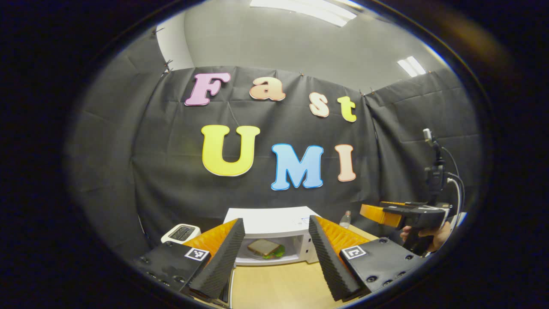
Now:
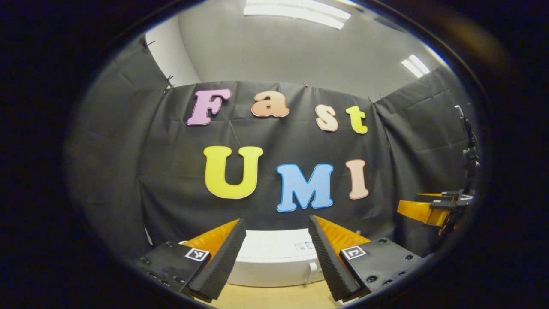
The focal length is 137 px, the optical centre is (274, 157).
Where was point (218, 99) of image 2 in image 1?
[217, 82]
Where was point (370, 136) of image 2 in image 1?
[359, 124]
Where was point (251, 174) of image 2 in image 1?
[248, 151]
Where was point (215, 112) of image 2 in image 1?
[213, 93]
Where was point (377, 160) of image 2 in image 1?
[364, 147]
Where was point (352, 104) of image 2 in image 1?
[344, 95]
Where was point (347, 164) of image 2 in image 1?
[336, 148]
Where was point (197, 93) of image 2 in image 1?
[196, 76]
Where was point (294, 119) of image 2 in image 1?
[289, 103]
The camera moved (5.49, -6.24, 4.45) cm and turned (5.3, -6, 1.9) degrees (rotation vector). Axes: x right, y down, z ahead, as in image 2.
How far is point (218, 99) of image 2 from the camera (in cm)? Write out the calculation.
In image 1: (217, 82)
Lens distortion: too large to triangulate
Depth by eye ≈ 85.6 cm
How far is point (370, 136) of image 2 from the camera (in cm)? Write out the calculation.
In image 1: (359, 124)
Lens distortion: too large to triangulate
Depth by eye ≈ 95.2 cm
